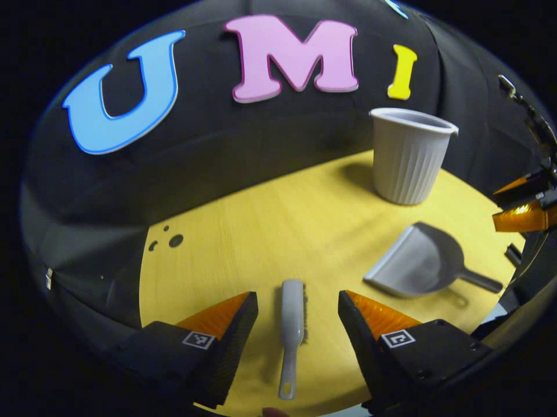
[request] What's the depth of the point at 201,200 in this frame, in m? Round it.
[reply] Looks like 0.48 m.
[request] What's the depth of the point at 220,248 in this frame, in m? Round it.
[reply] Looks like 0.41 m.
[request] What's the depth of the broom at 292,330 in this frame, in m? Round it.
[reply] Looks like 0.20 m.
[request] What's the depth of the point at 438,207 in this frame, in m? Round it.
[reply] Looks like 0.38 m.
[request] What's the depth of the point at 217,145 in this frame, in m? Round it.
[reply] Looks like 0.39 m.
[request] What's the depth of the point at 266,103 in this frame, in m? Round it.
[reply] Looks like 0.35 m.
